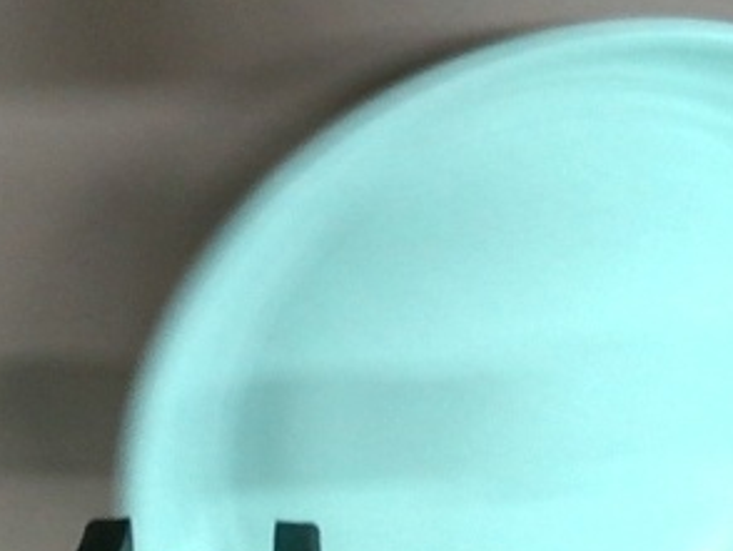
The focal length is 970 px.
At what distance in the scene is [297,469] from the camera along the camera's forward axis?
0.724ft

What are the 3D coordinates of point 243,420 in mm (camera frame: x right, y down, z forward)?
(-27, 31, 210)

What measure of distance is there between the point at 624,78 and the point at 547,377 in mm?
70

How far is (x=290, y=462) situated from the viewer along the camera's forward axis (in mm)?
219

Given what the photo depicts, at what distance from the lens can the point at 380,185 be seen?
0.197 metres

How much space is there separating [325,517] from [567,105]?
107 millimetres

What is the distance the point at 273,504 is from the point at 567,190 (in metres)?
0.096

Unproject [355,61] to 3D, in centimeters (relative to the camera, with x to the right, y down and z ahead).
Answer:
(-0.3, -4.3, 19.3)

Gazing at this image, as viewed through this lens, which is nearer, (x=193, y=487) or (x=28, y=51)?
(x=28, y=51)

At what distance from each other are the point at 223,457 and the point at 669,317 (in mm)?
104

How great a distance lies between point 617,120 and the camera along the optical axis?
7.95 inches

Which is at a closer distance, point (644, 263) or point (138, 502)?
point (138, 502)

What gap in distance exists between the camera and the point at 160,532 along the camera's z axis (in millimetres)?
201

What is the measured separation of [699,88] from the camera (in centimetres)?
19.7

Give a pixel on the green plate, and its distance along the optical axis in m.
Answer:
(639, 375), 0.229 m

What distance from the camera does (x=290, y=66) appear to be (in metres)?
0.192

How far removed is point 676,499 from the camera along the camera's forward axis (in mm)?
244

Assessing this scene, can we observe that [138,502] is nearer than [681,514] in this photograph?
Yes
